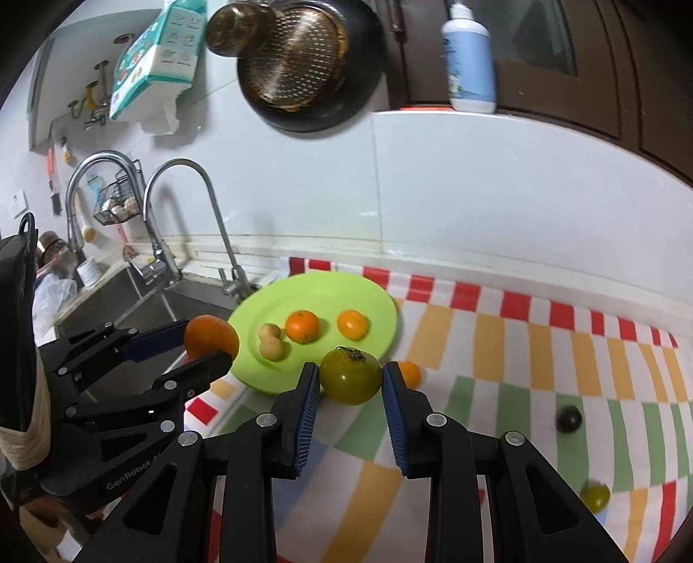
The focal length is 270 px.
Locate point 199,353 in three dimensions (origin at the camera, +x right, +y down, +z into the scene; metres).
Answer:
(-0.099, 0.036, 0.152)

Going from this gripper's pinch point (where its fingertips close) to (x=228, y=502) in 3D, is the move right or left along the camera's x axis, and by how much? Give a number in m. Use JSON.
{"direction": "left", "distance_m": 0.029}

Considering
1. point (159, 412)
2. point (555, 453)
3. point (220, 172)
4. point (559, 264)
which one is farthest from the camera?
point (220, 172)

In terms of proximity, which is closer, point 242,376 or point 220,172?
point 242,376

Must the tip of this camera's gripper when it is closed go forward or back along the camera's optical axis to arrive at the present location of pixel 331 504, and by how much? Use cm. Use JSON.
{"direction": "forward", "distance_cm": 3.2}

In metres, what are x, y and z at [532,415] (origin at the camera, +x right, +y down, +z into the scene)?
(0.174, 0.112, 0.194)

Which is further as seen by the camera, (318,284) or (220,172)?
(220,172)

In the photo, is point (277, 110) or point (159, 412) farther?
point (277, 110)

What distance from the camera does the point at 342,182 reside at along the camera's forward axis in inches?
13.65

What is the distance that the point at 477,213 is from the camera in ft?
0.976

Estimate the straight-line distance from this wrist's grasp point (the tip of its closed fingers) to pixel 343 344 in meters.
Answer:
0.171

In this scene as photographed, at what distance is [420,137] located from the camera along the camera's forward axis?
270 millimetres

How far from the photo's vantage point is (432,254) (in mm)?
357

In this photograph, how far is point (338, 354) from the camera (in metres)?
0.119

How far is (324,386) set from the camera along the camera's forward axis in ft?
0.387

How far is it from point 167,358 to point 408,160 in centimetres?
45.5

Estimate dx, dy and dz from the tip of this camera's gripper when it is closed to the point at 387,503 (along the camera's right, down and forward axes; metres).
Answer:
(0.027, 0.120, 0.029)

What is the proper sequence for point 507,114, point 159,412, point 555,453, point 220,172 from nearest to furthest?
point 159,412
point 555,453
point 507,114
point 220,172

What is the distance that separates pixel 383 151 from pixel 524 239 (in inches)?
8.40

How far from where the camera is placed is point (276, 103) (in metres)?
0.266

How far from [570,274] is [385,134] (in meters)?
0.310

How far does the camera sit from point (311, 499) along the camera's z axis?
16.5 centimetres

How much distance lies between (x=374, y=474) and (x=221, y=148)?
0.520 metres

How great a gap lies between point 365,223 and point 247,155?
0.768ft

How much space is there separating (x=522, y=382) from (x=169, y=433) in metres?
0.294

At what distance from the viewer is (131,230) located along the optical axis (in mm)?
726

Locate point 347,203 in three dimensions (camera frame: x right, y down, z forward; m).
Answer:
(-0.005, -0.135, 0.366)
